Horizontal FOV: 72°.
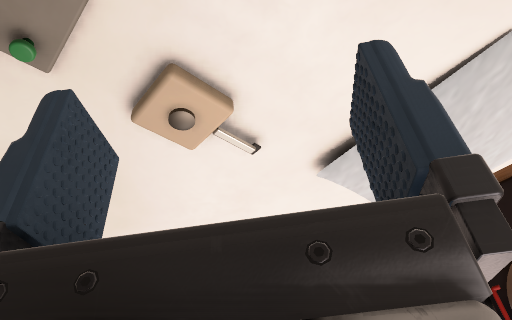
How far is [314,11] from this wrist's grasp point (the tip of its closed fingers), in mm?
431

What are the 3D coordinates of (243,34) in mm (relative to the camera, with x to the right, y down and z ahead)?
(-19, -186, 521)

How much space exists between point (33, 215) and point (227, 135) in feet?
1.818

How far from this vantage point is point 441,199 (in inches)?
2.60

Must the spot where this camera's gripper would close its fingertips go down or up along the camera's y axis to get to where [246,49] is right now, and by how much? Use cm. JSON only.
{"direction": "up", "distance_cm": 15.1}

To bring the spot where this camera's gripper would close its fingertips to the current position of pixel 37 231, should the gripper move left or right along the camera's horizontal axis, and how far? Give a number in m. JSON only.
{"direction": "left", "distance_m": 0.044}

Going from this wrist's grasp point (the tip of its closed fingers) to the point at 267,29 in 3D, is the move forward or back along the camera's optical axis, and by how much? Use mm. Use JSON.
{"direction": "forward", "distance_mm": 389}

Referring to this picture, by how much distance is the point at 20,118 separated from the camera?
61.1cm

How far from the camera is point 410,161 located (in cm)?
8.3

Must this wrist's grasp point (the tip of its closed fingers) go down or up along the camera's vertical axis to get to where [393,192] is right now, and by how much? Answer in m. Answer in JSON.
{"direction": "down", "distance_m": 0.028}

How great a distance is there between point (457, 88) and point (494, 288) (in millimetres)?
1949

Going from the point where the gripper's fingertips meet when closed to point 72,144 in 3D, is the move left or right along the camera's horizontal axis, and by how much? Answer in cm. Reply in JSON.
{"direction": "left", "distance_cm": 4.7}

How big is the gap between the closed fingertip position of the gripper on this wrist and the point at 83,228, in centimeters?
6.2

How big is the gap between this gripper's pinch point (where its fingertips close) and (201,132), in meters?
0.498

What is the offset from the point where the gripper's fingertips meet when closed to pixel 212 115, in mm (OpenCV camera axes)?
(-61, -56, 461)

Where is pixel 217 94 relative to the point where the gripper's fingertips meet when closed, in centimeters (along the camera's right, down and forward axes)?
(-5.2, -8.9, 45.0)

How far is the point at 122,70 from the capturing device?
0.553 m

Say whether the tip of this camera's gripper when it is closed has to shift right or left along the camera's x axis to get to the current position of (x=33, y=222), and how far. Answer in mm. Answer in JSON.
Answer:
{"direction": "left", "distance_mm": 45}

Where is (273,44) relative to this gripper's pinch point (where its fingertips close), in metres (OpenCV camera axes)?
(0.039, -0.158, 0.408)

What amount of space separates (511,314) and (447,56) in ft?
6.776
